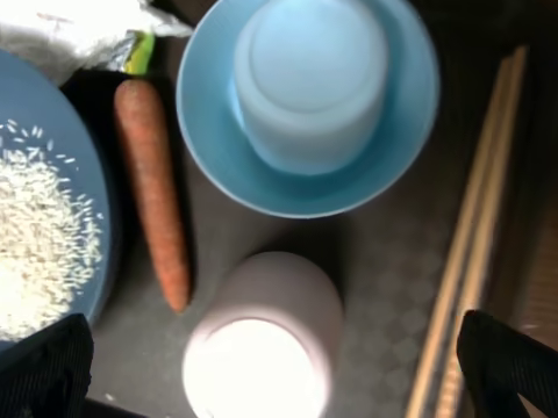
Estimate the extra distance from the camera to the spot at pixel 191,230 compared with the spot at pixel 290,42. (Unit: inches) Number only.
3.5

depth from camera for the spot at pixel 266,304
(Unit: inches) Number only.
5.7

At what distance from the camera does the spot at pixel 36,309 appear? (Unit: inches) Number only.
9.0

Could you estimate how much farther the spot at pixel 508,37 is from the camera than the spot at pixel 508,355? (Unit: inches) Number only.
5.3

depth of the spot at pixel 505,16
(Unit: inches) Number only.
8.4

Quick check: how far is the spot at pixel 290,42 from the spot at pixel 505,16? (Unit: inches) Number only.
6.0

